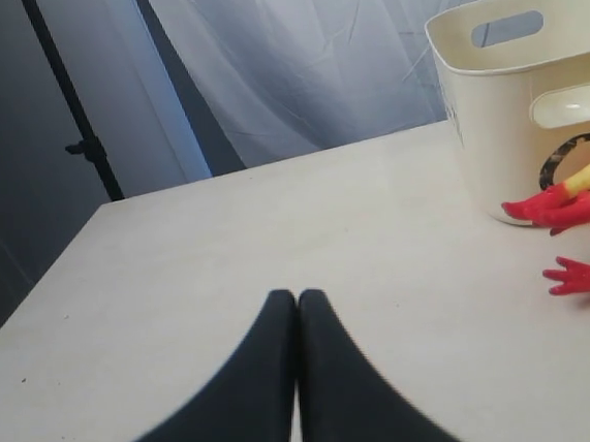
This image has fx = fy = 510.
- Tell me which of the red feet @ (x=547, y=203) and the black pole @ (x=70, y=100) is more distant from the lens. Format: JSON
- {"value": "black pole"}
- From the camera's point of view, is the spot at pixel (x=335, y=65) or the spot at pixel (x=566, y=326) farther away? Format: JSON
- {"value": "spot at pixel (x=335, y=65)"}
- Tell me which of the spot at pixel (x=535, y=41) and the spot at pixel (x=114, y=33) sits nearer to the lens. Format: JSON
- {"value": "spot at pixel (x=535, y=41)"}
- What's the z-distance of the spot at pixel (x=561, y=171) from the camera? In millimetres, please. Format: JSON
- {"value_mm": 392}
